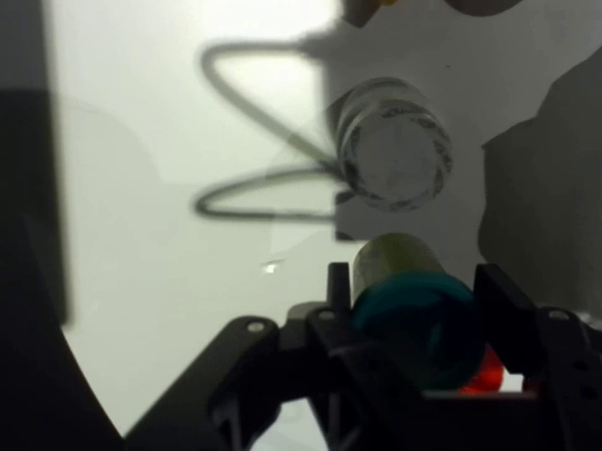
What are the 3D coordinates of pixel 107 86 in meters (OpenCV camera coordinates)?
(-0.103, -0.075, 0.255)

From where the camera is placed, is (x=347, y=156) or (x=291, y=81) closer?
(x=347, y=156)

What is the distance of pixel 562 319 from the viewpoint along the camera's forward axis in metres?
0.118

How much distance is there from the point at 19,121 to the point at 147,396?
0.672 feet

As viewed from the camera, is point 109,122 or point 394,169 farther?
point 109,122

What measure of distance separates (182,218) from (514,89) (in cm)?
19.9

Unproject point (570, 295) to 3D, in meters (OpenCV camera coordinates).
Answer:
(0.166, 0.043, 0.272)

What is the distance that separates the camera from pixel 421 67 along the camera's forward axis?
0.757 ft

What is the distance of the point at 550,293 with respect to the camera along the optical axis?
10.74 inches

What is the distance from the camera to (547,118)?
23.3 cm

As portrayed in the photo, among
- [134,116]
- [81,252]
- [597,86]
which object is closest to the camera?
[597,86]

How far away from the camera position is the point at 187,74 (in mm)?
247

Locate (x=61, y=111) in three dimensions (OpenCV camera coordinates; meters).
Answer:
(-0.131, -0.063, 0.264)

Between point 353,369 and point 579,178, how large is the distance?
0.701 ft

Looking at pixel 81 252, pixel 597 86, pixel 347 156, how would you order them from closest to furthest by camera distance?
pixel 347 156 → pixel 597 86 → pixel 81 252

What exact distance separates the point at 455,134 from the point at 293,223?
0.105 m

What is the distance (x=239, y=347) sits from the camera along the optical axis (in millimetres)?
109

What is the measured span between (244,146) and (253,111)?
2.0cm

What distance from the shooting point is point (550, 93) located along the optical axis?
0.747ft

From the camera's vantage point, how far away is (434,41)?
0.225m

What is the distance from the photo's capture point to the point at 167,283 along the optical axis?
303mm

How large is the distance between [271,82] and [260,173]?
0.166ft
